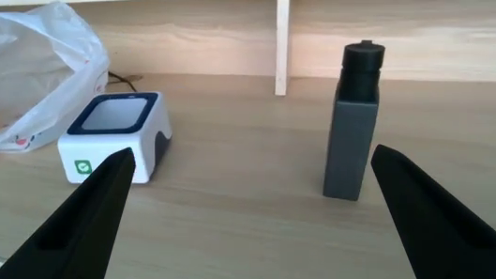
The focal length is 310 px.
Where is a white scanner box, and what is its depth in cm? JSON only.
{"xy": [115, 136], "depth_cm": 31.8}
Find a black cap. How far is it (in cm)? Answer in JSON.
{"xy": [363, 57], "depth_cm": 23.6}
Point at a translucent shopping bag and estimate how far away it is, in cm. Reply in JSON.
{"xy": [37, 56], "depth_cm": 57.0}
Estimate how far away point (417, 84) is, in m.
0.52
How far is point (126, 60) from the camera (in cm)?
70.1
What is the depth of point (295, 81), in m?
0.57
